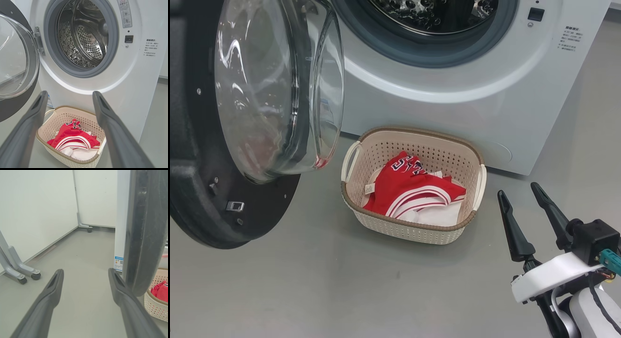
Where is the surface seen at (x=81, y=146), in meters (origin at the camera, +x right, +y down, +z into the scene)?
(-0.012, 0.262, 0.487)

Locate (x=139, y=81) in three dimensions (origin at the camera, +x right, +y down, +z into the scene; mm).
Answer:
(170, -9, 389)

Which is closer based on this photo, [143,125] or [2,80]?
[2,80]

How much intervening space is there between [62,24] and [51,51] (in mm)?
127

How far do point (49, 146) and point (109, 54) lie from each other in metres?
0.388

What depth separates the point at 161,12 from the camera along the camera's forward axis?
0.922ft

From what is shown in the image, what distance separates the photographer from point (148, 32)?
1.022ft

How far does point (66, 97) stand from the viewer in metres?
0.631

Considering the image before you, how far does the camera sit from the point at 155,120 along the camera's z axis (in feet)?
2.252

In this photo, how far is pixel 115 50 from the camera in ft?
1.287

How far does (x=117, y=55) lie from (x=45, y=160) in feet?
1.777

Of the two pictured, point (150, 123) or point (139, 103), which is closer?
point (139, 103)

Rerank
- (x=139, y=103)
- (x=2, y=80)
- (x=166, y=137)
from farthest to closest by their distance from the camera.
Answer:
(x=166, y=137), (x=139, y=103), (x=2, y=80)

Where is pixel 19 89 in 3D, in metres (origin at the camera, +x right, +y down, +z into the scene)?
(-0.212, 0.018, 0.348)

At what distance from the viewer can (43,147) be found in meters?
0.557

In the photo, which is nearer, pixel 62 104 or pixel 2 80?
pixel 2 80

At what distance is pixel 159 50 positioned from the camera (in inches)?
12.71

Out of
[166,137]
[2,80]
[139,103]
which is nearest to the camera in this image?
[2,80]

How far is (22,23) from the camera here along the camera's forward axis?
1.284 feet

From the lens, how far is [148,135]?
0.607 meters

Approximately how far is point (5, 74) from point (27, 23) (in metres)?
0.231

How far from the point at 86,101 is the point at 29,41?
363 mm

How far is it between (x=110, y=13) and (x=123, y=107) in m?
0.330
